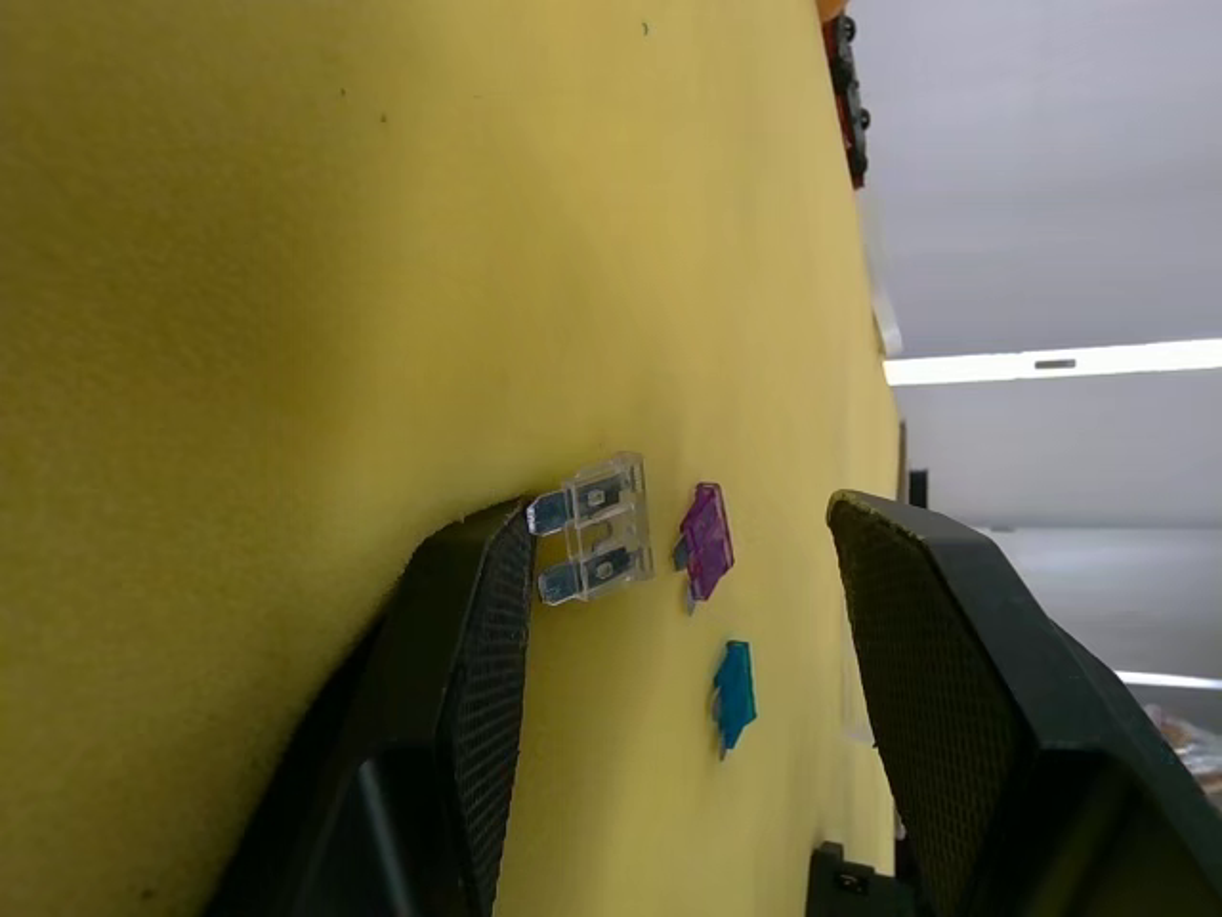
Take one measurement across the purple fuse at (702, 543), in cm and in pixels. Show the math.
True size ≈ 2.3 cm
Edge pixels: (696, 484), (708, 598)
Size in pixels = √((708 - 696)² + (598 - 484)²) = 115 px
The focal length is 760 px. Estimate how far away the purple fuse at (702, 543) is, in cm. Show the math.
Distance from the camera = focal length · true size / size in pixels = 760 · 2.3 / 115 = 15.2 cm
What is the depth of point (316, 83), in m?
0.066
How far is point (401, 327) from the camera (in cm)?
7.6
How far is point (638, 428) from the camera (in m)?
0.129
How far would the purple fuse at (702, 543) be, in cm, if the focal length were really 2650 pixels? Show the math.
Distance from the camera = focal length · true size / size in pixels = 2650 · 2.3 / 115 = 53.0 cm
